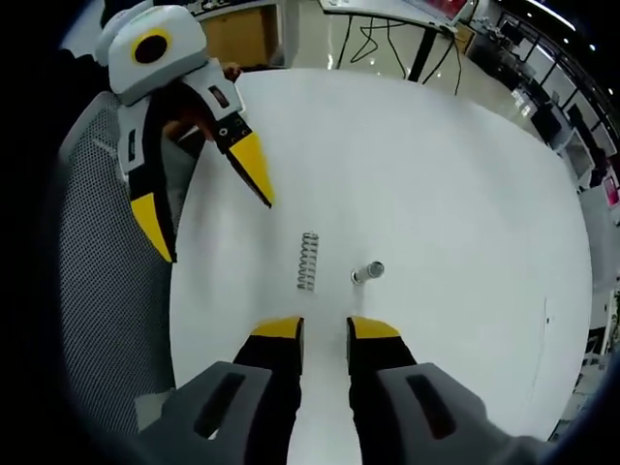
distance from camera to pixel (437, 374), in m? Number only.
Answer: 0.045
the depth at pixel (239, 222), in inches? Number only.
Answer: 8.1
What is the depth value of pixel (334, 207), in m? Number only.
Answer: 0.213
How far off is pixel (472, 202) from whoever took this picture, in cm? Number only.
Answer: 22.2
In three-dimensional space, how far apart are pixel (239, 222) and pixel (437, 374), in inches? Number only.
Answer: 8.2
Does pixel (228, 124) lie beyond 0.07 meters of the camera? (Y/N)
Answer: Y.
